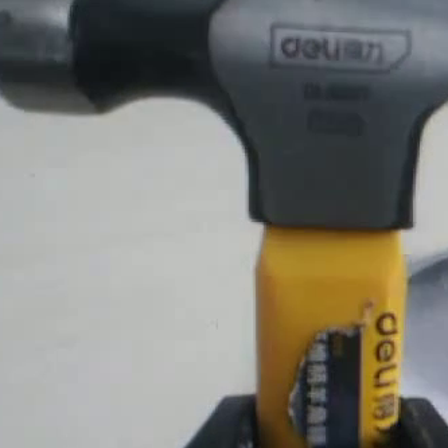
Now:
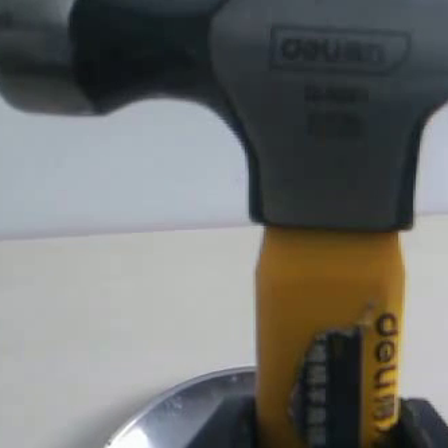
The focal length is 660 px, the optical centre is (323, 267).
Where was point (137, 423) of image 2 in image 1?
hidden
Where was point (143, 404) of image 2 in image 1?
hidden
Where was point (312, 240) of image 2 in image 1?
moved
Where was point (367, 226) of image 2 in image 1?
moved
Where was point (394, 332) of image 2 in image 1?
moved
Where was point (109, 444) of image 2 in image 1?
hidden
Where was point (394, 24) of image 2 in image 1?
moved
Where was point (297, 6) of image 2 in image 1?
moved
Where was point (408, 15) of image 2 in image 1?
moved
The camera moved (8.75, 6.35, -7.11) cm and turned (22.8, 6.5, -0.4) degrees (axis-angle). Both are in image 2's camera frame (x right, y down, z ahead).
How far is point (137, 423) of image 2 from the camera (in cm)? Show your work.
Match in image 1: hidden, so can't triangulate
Estimated depth ≈ 36.9 cm
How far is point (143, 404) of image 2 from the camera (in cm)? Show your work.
Match in image 1: hidden, so can't triangulate
Estimated depth ≈ 39.8 cm
